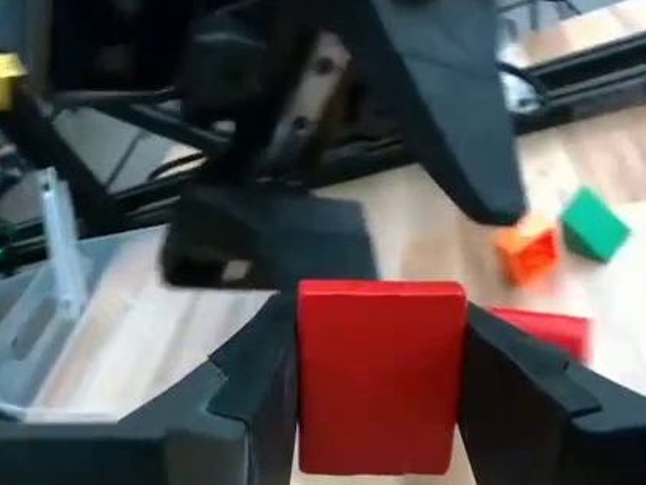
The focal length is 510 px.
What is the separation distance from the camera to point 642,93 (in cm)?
39.8

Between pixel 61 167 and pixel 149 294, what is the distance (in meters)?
0.149

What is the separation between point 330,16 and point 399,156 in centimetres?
36.4

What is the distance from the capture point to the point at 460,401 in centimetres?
9.2

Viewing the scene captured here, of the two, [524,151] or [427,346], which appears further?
[524,151]

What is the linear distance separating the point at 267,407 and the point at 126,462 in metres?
0.035

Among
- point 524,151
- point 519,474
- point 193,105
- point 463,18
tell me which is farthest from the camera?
point 524,151

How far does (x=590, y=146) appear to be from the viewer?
38.4cm

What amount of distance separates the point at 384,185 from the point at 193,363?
8.60 inches

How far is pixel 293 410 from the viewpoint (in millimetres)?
94

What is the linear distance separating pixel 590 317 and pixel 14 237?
0.559 m

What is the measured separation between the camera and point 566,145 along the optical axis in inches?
15.61

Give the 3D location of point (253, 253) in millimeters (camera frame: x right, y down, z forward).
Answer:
(-20, 3, 150)

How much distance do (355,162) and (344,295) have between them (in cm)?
40.3

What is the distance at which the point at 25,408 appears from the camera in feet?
1.405

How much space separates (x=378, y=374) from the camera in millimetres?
92

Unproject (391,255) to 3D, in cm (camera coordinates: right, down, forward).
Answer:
(5.2, 0.9, 39.0)

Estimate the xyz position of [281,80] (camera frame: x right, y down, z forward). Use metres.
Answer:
(-0.013, -0.049, 0.153)

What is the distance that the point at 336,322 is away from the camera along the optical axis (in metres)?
0.090

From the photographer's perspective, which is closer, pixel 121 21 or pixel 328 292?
pixel 328 292

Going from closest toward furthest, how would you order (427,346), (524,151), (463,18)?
1. (427,346)
2. (463,18)
3. (524,151)

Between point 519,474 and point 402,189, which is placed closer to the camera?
point 519,474

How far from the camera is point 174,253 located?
7.08 inches
